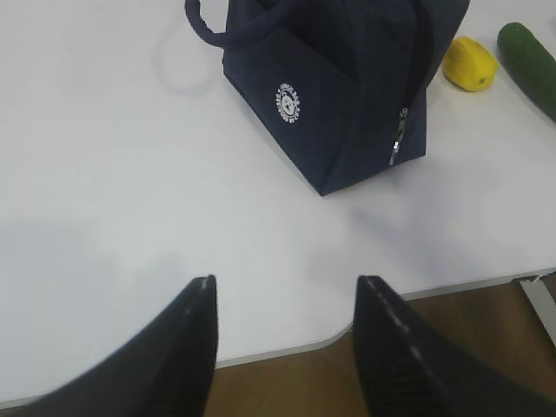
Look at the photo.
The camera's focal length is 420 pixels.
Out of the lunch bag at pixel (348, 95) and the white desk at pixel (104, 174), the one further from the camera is the white desk.
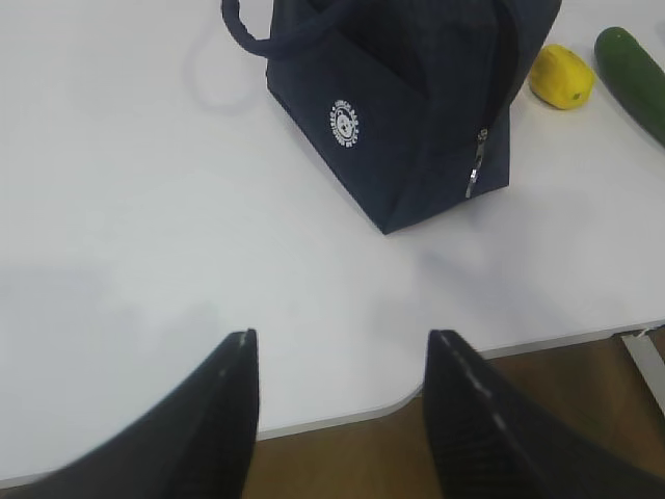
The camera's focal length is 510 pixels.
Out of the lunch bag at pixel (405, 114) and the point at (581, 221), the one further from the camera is the point at (581, 221).
